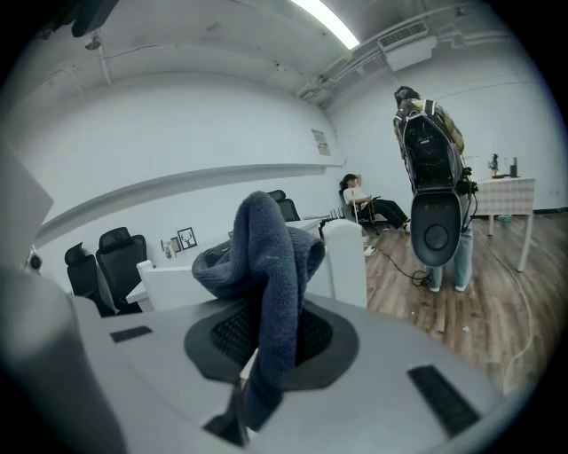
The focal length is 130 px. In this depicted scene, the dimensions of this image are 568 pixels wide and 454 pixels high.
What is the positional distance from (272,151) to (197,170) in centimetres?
98.1

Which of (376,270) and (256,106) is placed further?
(256,106)

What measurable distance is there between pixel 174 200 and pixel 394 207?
3.035 metres

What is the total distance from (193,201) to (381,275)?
1.992 metres

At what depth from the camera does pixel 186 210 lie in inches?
46.46

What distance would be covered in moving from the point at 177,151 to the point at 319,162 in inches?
82.89

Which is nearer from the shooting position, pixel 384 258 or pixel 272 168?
pixel 384 258

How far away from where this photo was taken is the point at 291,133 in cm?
185.6

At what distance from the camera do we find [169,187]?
107.7 centimetres

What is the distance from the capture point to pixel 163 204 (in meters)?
1.050

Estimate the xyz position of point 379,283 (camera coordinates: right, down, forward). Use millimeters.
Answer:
(889, 507, 983)

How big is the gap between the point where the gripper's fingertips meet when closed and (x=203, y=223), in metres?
1.400

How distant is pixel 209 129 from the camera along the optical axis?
118.3 centimetres

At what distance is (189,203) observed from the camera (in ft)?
3.924

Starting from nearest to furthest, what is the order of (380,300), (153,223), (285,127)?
(380,300), (153,223), (285,127)

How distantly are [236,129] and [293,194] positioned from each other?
116.4 centimetres

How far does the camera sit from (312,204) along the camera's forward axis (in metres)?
2.180

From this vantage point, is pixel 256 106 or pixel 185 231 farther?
pixel 256 106

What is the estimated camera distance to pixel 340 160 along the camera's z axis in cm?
261.0

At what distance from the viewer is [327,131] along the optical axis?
2434 millimetres

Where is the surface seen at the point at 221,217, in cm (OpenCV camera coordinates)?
(-62.5, -9.5, 138.1)

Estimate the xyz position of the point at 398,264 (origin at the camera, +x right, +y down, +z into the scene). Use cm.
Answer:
(123.9, 39.7, 109.7)

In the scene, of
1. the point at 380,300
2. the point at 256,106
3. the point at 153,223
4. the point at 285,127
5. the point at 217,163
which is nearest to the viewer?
the point at 380,300

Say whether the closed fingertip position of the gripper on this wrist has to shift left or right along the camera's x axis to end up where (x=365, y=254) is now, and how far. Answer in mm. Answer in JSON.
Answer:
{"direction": "right", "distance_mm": 1085}

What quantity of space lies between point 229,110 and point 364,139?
8.156 ft

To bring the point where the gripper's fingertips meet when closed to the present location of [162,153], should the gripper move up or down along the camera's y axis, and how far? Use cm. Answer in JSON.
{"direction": "up", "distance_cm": 73.8}

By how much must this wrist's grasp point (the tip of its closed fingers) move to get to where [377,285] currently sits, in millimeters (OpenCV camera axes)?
(870, 464, 867)
